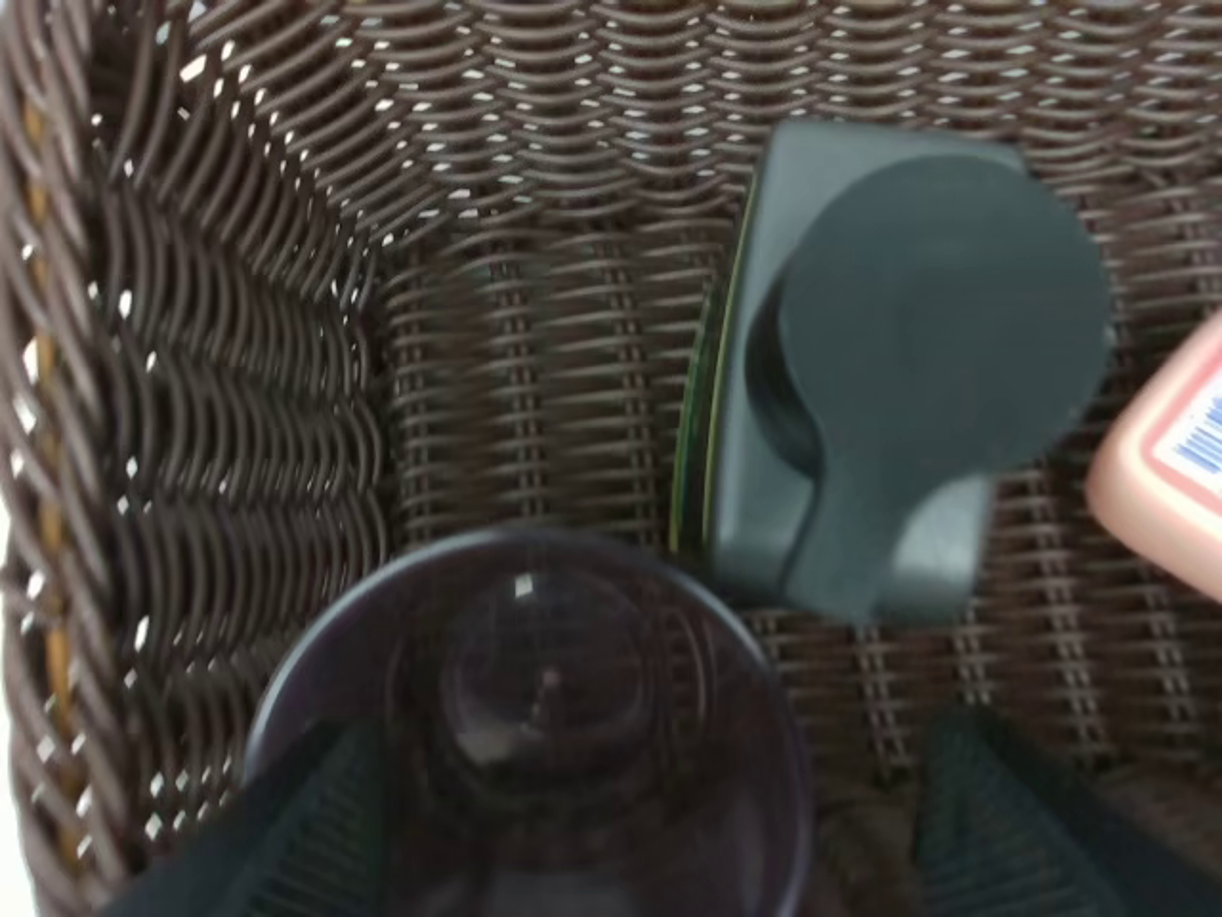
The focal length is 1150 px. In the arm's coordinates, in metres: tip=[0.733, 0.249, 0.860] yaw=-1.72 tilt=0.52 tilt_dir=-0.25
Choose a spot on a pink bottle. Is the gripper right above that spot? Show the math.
Pink bottle: at (1175, 459)
Spot straight below the gripper: (603, 677)
Error right in the image ≈ 0.097 m
Error up in the image ≈ 0.040 m
Image right, in the arm's axes = (cos(yaw), sin(yaw)) = (cos(-1.72), sin(-1.72)) = (-0.149, -0.989)
Image up, in the arm's axes = (-sin(yaw), cos(yaw)) = (0.989, -0.149)
Move = error right × image right + error up × image up = 0.097 × (-0.149, -0.989) + 0.040 × (0.989, -0.149) = (0.025, -0.102) m
Target = tip + move = (0.733, 0.249) + (0.025, -0.102) = (0.758, 0.147) m
Length of the move = √(0.025² + (-0.102)²) = 0.105 m
Lined up (within 0.02 m)? 0.105 ≥ 0.02, so no
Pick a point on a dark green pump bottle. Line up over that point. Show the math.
Dark green pump bottle: at (896, 381)
Spot straight below the gripper: (603, 677)
Error right in the image ≈ 0.022 m
Error up in the image ≈ 0.036 m
Image right, in the arm's axes = (cos(yaw), sin(yaw)) = (cos(-1.72), sin(-1.72)) = (-0.149, -0.989)
Image up, in the arm's axes = (-sin(yaw), cos(yaw)) = (0.989, -0.149)
Move = error right × image right + error up × image up = 0.022 × (-0.149, -0.989) + 0.036 × (0.989, -0.149) = (0.032, -0.027) m
Target = tip + move = (0.733, 0.249) + (0.032, -0.027) = (0.765, 0.222) m
Length of the move = √(0.032² + (-0.027)²) = 0.042 m
Lined up already (within 0.02 m)? 0.042 ≥ 0.02, so no
